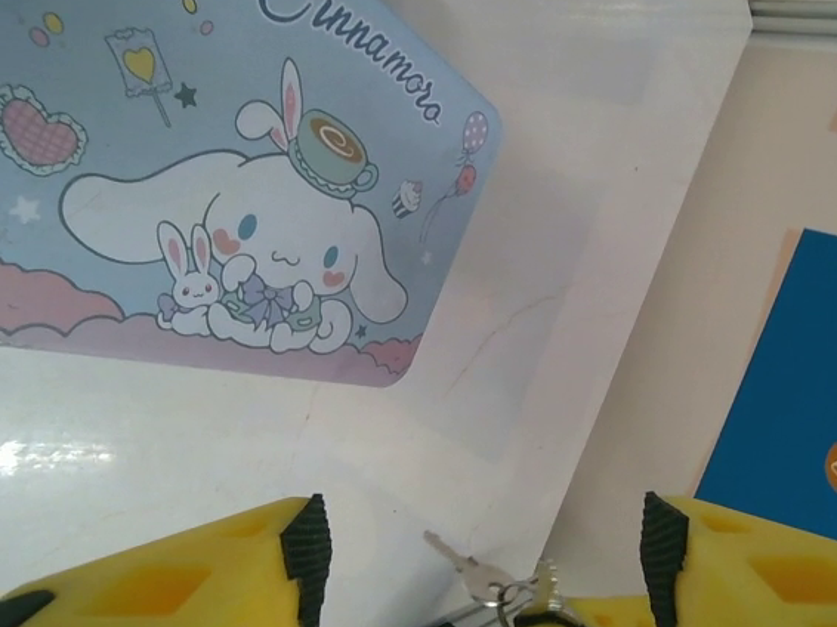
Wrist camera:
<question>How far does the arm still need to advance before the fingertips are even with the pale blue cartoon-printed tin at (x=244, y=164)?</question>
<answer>9.9 cm.</answer>
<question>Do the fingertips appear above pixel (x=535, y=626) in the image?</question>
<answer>Yes.</answer>
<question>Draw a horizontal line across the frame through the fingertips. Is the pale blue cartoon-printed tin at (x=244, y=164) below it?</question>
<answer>No.</answer>
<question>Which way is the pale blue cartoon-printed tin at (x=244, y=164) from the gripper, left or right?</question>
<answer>Left.</answer>
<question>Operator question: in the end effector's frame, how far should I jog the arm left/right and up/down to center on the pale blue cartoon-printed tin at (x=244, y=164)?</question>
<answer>Left by 6.9 cm and up by 3.4 cm.</answer>
